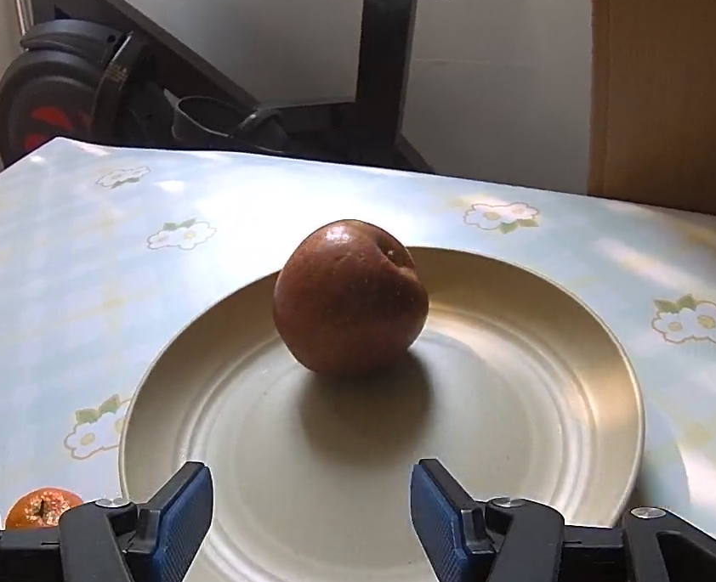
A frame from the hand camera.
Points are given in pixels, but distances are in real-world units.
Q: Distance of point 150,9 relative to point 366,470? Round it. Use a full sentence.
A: The vector from point 366,470 to point 150,9 has a length of 1.17 m.
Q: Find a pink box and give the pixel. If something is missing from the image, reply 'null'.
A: null
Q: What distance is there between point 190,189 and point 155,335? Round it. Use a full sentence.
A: In the real scene, point 190,189 and point 155,335 are separated by 0.17 m, point to point.
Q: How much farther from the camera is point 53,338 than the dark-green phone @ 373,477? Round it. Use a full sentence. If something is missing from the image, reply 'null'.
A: null
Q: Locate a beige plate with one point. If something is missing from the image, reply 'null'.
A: 554,410
